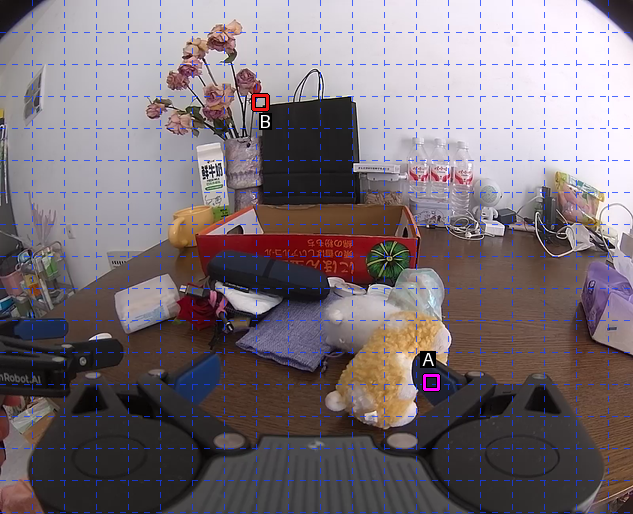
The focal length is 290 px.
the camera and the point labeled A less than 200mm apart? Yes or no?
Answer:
Yes.
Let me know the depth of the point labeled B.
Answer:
About 759mm.
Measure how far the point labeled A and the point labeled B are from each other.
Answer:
About 908mm.
